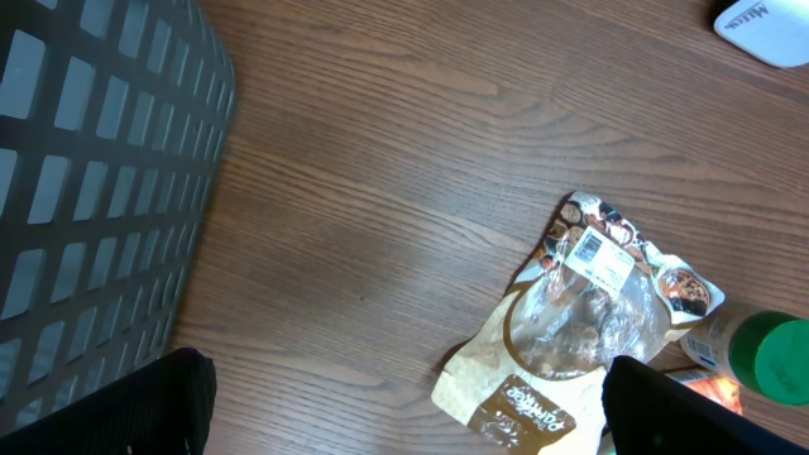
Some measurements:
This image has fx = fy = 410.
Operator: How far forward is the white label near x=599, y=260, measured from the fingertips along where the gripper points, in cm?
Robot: 22.8 cm
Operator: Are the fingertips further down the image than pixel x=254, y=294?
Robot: yes
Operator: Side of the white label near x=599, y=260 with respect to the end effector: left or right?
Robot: right
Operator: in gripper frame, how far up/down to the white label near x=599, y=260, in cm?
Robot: 10.4 cm down
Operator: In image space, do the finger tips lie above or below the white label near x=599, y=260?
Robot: below
